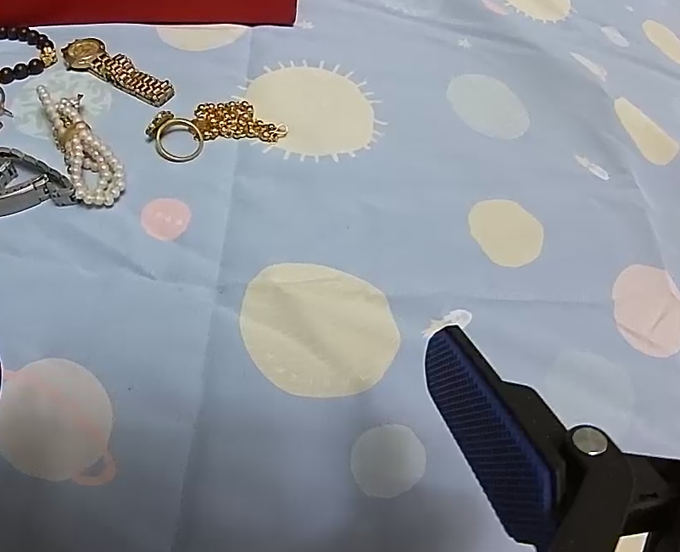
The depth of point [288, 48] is twenty-five centimetres.
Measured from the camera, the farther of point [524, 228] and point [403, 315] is point [524, 228].
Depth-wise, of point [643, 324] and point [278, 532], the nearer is point [278, 532].
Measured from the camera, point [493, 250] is twenty-one centimetres away.
